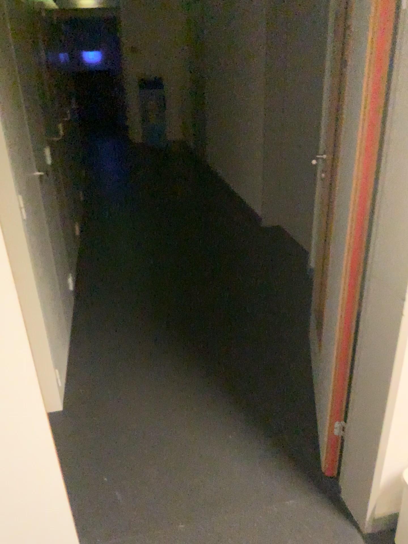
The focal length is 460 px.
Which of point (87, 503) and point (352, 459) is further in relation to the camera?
point (87, 503)

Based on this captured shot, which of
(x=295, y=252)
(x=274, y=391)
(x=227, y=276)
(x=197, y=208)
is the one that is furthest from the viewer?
(x=197, y=208)

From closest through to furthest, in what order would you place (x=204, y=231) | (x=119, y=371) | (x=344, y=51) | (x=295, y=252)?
(x=344, y=51)
(x=119, y=371)
(x=295, y=252)
(x=204, y=231)

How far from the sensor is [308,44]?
3.07 metres

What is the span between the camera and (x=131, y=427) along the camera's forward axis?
77.0 inches

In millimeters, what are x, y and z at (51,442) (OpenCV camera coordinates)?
(-427, 494, 1278)

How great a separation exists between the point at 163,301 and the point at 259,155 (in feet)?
6.19

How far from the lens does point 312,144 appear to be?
10.5 feet

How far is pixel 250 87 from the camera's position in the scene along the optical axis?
403 centimetres

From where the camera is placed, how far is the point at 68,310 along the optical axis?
271cm

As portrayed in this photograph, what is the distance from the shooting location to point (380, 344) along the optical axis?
1.24 m

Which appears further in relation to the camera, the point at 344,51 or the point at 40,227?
the point at 40,227

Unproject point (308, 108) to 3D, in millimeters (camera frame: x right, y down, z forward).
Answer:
(739, -1110, 3207)

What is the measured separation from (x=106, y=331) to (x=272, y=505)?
1407 millimetres

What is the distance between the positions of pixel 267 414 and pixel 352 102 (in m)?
1.32

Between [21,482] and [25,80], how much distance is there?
6.18ft

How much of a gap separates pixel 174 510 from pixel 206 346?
1.00 metres

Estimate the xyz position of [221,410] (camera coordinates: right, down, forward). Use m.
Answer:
(0.08, 0.65, 2.04)

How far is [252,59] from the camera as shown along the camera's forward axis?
12.8ft

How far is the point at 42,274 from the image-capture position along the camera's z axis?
82.0 inches

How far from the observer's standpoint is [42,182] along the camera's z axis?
2.37 m

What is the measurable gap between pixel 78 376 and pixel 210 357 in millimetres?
677

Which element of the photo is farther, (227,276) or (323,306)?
(227,276)
